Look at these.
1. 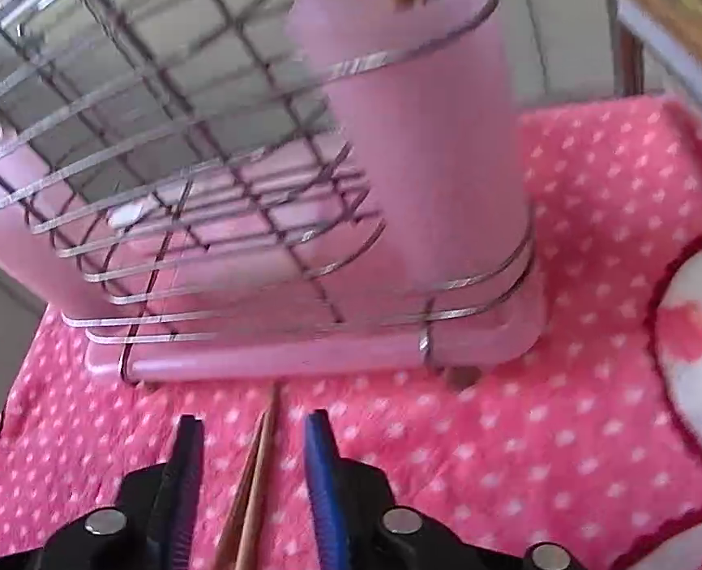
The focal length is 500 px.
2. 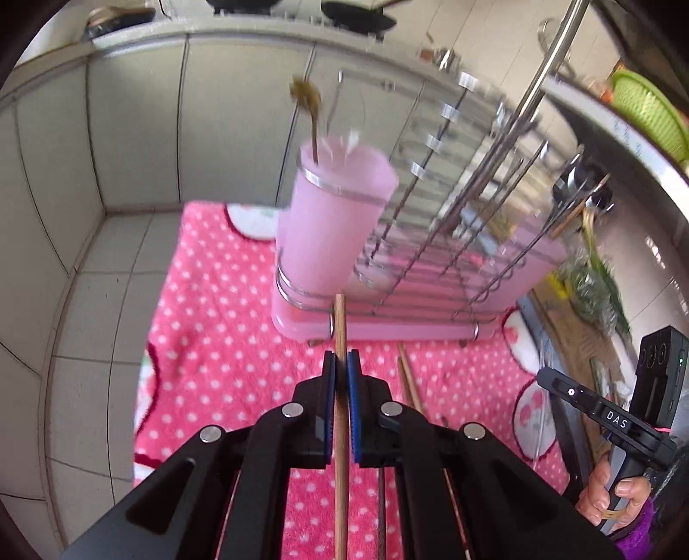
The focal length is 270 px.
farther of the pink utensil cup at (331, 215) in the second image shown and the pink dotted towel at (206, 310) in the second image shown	the pink dotted towel
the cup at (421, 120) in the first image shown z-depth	13cm
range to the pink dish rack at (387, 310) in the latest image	25cm
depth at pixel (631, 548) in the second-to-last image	15cm
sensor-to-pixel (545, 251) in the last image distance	19cm
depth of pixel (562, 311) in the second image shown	39cm
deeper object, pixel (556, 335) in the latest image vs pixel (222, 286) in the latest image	pixel (556, 335) in the latest image
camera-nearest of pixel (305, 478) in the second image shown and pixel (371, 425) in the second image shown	pixel (371, 425) in the second image shown
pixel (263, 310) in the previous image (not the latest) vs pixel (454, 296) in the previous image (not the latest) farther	pixel (263, 310) in the previous image (not the latest)
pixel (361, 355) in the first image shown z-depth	22cm
